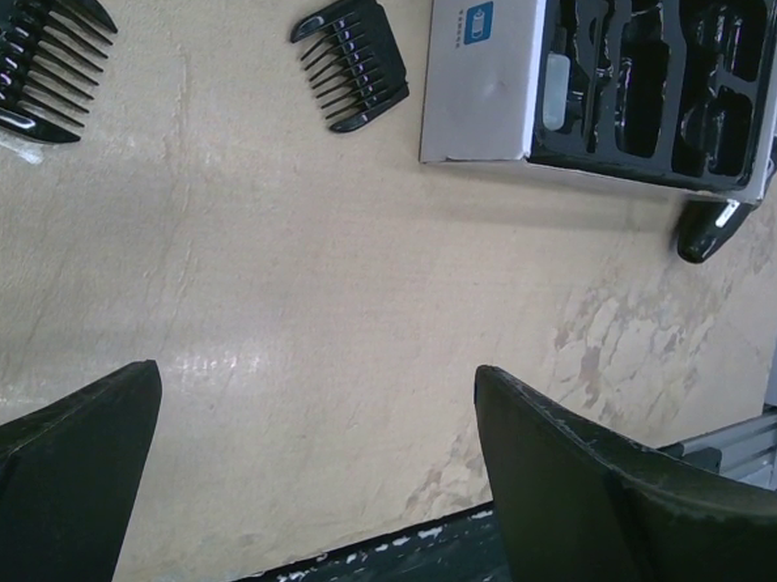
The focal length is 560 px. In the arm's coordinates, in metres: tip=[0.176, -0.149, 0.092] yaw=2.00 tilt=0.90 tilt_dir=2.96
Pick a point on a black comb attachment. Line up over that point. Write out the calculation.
Black comb attachment: at (353, 63)
Where the gripper would land: (190, 318)
Offset right in the image ≈ 0.069 m
Offset up in the image ≈ 0.102 m
Image right, in the arm's axes = (cos(yaw), sin(yaw)) = (cos(2.00), sin(2.00)) = (-0.416, 0.909)
Image up, in the arm's axes = (-sin(yaw), cos(yaw)) = (-0.909, -0.416)
Move = offset right · image right + offset up · image up = 0.069 · (-0.416, 0.909) + 0.102 · (-0.909, -0.416) = (-0.121, 0.020) m
New position = tip + move = (0.176, -0.149) + (-0.121, 0.020) = (0.055, -0.129) m
Distance to move = √((-0.121)² + 0.020²) = 0.123 m
Already lined up (within 0.02 m)? 0.123 ≥ 0.02, so no
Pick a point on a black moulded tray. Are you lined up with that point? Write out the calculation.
Black moulded tray: at (661, 29)
Where the gripper would land: (190, 318)
Offset right in the image ≈ 0.238 m
Offset up in the image ≈ 0.135 m
Image right, in the arm's axes = (cos(yaw), sin(yaw)) = (cos(2.00), sin(2.00)) = (-0.416, 0.909)
Image up, in the arm's axes = (-sin(yaw), cos(yaw)) = (-0.909, -0.416)
Move = offset right · image right + offset up · image up = 0.238 · (-0.416, 0.909) + 0.135 · (-0.909, -0.416) = (-0.222, 0.160) m
New position = tip + move = (0.176, -0.149) + (-0.222, 0.160) = (-0.046, 0.011) m
Distance to move = √((-0.222)² + 0.160²) = 0.274 m
Lined up (within 0.02 m)? 0.274 ≥ 0.02, so no
